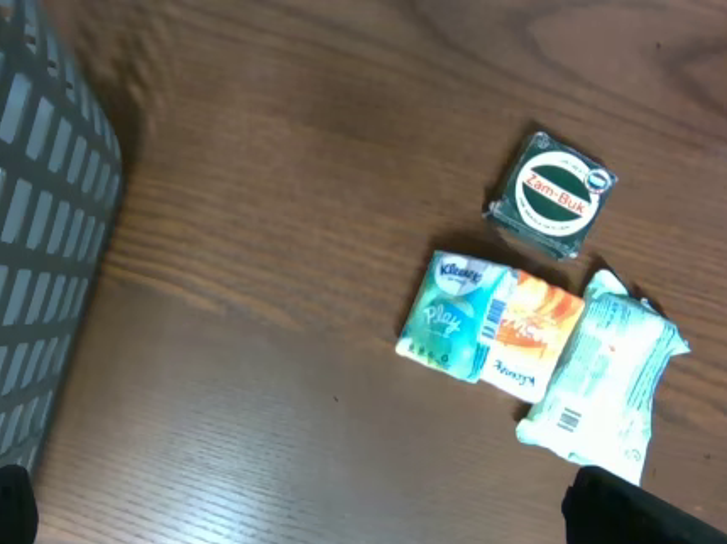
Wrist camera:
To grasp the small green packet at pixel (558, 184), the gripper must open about 6.3 centimetres.
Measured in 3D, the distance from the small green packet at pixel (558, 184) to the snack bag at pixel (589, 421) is 15.4 centimetres.
